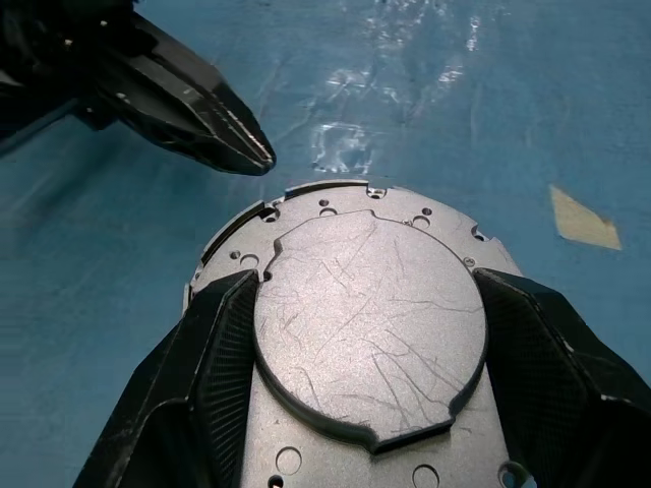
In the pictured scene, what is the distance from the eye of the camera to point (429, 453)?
0.238 feet

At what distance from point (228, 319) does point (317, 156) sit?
128mm

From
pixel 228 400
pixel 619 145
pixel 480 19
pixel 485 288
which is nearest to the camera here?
pixel 228 400

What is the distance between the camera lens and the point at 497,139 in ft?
0.649

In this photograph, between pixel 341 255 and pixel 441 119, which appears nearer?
pixel 341 255

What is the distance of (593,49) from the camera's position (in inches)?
9.49

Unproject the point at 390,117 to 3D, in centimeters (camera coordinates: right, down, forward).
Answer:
(3.5, -6.6, 20.5)

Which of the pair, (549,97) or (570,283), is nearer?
(570,283)

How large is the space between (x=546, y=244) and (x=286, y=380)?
137mm

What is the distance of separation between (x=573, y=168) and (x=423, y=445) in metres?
0.170

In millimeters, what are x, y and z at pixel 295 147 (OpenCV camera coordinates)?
(-12, -47, 193)

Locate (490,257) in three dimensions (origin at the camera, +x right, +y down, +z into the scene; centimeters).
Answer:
(4.4, 0.3, 10.4)

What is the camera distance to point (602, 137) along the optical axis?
20.0 cm

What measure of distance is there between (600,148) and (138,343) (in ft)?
0.734

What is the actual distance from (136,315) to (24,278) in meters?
0.048

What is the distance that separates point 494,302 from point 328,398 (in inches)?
1.68

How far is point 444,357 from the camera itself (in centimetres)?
8.0

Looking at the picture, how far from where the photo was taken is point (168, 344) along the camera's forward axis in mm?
70

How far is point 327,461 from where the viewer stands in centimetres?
7.2

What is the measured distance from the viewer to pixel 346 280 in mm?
93

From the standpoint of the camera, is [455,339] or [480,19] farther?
[480,19]

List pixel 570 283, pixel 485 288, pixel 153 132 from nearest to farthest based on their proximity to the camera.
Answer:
1. pixel 485 288
2. pixel 153 132
3. pixel 570 283

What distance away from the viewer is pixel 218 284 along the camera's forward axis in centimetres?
8.7
